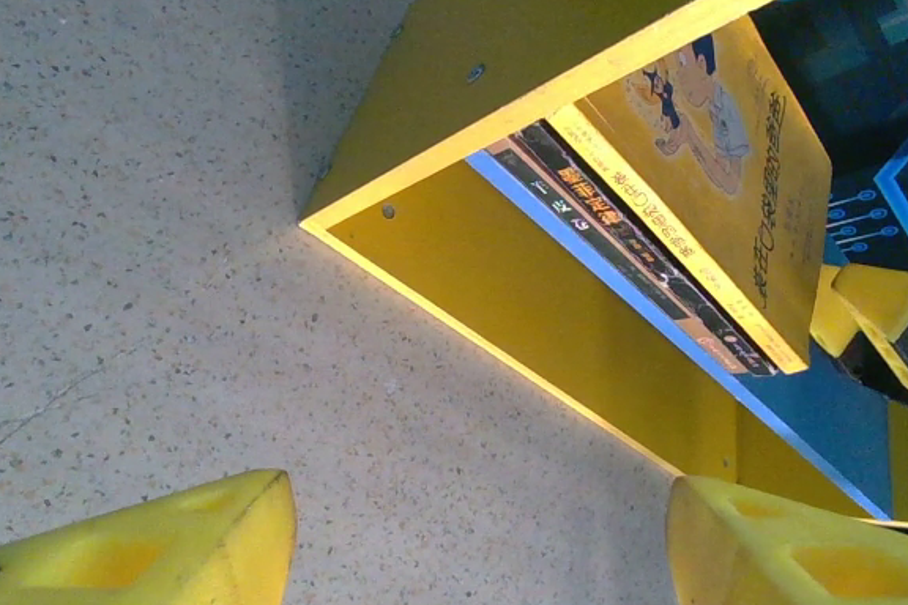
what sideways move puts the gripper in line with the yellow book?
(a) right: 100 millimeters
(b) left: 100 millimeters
(a)
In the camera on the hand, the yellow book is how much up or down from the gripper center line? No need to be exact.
up: 3 millimeters
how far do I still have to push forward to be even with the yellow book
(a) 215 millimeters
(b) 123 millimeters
(a)
